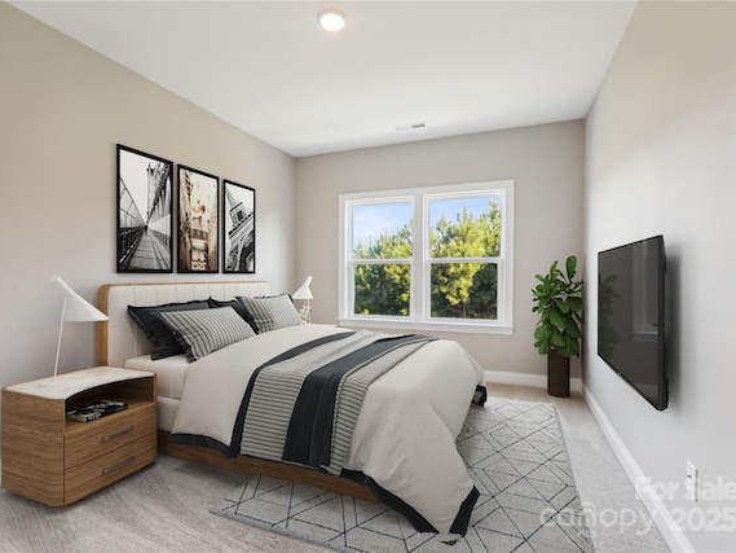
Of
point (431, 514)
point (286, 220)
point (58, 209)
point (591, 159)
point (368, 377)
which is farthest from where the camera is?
point (286, 220)

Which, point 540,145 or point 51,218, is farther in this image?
point 540,145

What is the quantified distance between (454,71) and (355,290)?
113 inches

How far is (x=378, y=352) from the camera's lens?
2799 millimetres

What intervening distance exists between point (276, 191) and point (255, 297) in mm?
1534

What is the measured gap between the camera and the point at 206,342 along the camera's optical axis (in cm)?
278

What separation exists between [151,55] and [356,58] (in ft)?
4.73

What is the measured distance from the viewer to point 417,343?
3220 mm

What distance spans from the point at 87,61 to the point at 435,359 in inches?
122

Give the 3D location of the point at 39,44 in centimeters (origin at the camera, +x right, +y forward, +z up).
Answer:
(-202, 247, 142)

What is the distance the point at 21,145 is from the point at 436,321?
400cm

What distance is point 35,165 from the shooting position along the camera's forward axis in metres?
2.46

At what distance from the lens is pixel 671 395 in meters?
1.92

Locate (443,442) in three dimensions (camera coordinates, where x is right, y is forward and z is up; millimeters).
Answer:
(352, 1964, -783)

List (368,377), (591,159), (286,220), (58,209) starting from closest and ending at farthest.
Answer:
1. (368,377)
2. (58,209)
3. (591,159)
4. (286,220)

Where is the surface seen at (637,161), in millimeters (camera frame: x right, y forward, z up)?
(1560, 2453, 669)

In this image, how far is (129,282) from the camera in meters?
3.09

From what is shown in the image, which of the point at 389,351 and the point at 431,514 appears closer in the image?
the point at 431,514

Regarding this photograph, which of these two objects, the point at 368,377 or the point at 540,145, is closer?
the point at 368,377

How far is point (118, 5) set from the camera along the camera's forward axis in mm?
2341

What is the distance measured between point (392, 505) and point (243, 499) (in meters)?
0.81

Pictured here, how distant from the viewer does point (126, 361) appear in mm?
2840

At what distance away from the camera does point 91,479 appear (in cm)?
208
